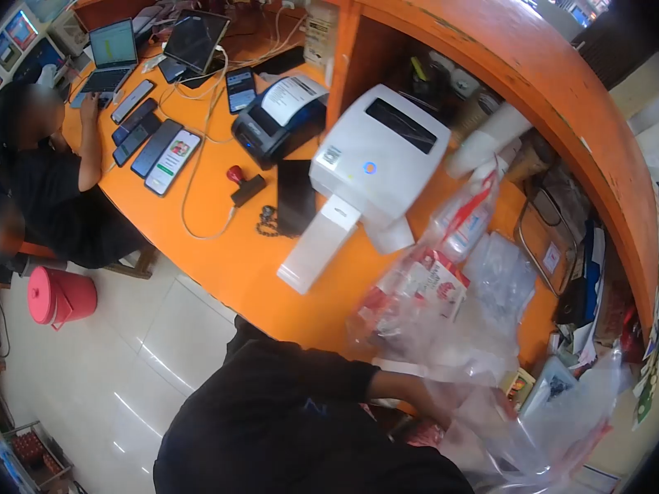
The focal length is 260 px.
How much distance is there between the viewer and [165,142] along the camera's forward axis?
0.49 metres

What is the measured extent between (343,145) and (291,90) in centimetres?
18.5

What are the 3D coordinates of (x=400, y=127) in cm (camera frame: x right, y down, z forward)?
(12.0, -19.9, 37.8)

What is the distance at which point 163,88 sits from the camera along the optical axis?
50.8 centimetres

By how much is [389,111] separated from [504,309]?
0.52 metres

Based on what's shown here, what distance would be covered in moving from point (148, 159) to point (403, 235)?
61.7 cm

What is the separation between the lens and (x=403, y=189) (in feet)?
1.24

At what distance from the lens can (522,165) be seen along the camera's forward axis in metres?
0.50

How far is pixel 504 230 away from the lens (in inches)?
21.18

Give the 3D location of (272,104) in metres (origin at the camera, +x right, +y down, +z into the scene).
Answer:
(-0.111, -0.284, 0.438)

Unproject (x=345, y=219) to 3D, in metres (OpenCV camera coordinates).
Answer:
(0.028, -0.049, 0.445)

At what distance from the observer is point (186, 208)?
0.49m

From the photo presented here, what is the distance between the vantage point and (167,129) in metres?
0.50

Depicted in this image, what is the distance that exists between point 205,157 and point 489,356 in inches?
30.82

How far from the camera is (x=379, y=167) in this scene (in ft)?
1.23

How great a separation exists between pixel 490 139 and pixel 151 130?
0.79 m

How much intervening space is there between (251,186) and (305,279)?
21.8cm

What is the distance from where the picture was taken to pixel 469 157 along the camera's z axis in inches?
18.35
